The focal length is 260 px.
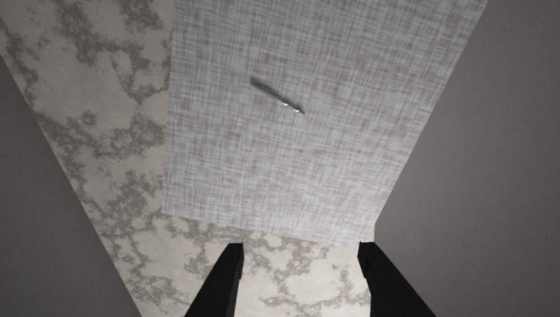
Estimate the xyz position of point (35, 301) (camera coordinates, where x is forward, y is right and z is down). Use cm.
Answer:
(158.5, -150.9, 88.4)

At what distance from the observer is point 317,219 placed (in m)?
0.475

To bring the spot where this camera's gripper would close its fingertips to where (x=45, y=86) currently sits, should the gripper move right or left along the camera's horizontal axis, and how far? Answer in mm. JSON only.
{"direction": "left", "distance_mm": 346}

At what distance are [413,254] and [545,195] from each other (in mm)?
706

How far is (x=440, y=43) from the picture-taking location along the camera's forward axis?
1.149 feet

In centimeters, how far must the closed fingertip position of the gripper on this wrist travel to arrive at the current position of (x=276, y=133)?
27.4

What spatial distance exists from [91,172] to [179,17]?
0.953ft

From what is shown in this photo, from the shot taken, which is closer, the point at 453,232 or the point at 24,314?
the point at 453,232

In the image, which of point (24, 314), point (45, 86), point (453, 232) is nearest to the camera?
point (45, 86)

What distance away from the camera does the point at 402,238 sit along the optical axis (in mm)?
1411

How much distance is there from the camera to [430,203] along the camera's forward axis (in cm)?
131.4

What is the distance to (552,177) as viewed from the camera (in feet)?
4.132

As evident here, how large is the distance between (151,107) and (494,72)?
1.284 metres

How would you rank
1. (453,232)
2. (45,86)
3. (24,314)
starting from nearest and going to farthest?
(45,86), (453,232), (24,314)

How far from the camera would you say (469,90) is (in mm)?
1073

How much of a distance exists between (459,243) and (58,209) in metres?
2.143

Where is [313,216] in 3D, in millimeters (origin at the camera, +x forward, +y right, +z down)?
(471, 61, 106)

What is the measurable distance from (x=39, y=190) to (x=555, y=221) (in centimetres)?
265.7

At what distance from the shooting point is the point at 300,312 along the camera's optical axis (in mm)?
588

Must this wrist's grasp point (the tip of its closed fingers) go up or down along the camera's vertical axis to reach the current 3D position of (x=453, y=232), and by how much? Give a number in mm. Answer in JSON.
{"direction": "down", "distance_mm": 351}

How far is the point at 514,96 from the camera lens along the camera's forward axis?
1.087 metres

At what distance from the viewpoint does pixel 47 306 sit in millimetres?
1605

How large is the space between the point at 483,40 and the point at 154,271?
4.374 ft

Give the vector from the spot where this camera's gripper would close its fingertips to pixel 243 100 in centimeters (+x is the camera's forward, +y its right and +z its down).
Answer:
(23.5, -6.6, -13.7)

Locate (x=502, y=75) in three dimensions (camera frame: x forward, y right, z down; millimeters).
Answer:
(1049, 909, -339)
